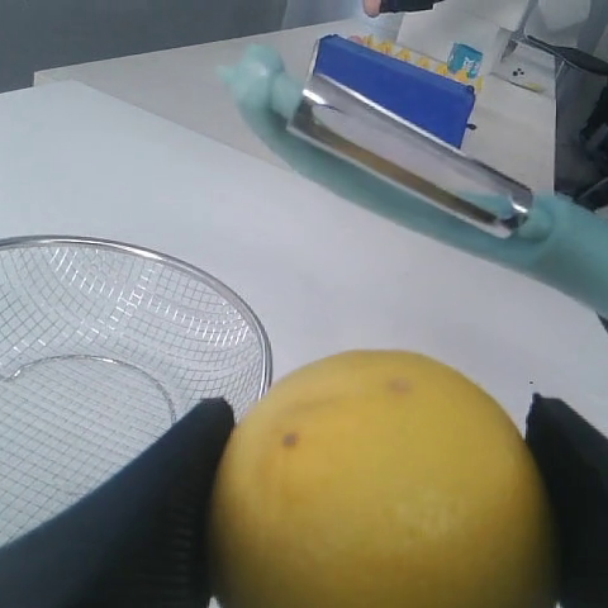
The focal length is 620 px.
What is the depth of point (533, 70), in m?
1.965
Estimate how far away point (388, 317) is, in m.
0.535
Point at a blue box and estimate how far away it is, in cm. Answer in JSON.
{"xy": [394, 95], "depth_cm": 102.2}
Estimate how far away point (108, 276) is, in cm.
37.5
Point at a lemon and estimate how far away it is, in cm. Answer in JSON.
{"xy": [381, 487], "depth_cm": 8.7}
